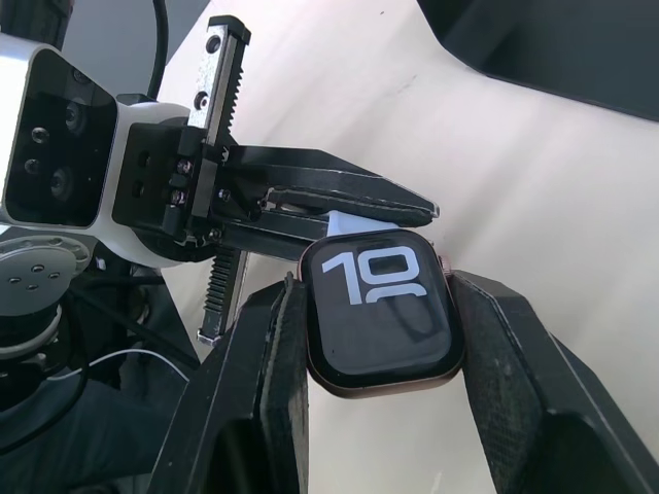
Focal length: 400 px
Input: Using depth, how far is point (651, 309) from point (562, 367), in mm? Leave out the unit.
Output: 104
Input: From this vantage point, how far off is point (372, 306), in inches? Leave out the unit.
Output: 3.7
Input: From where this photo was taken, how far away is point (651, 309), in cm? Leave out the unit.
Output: 13.5
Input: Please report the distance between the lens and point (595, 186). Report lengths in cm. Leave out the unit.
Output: 16.4
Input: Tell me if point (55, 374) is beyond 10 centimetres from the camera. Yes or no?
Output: Yes.
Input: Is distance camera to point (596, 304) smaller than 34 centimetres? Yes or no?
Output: Yes.
